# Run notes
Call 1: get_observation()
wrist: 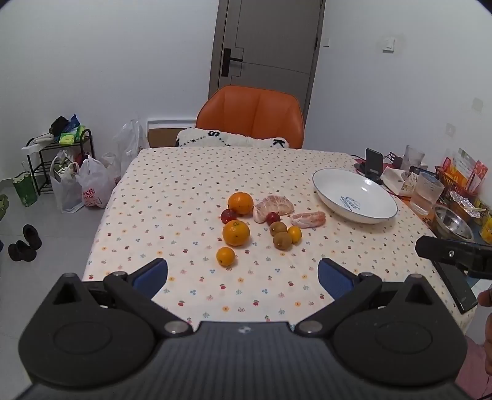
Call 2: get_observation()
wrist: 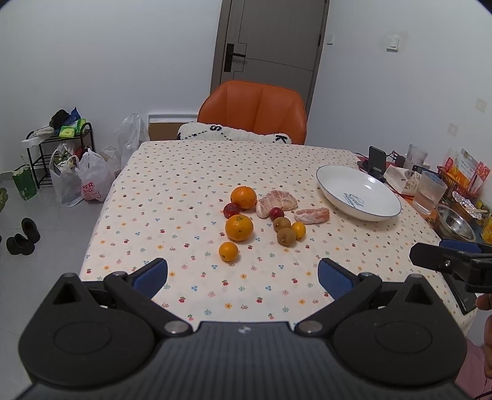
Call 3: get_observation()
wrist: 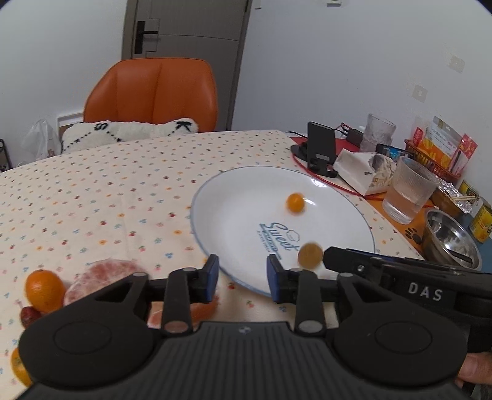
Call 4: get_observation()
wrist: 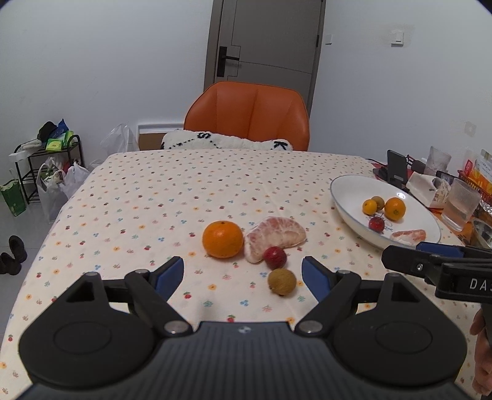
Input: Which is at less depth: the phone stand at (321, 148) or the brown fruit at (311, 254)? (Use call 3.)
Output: The brown fruit.
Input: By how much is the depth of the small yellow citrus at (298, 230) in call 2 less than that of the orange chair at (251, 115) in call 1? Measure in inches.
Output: 25.2 in.
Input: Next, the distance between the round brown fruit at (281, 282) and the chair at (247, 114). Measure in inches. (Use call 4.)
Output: 30.6 in.
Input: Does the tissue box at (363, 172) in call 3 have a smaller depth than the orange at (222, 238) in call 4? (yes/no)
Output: No.
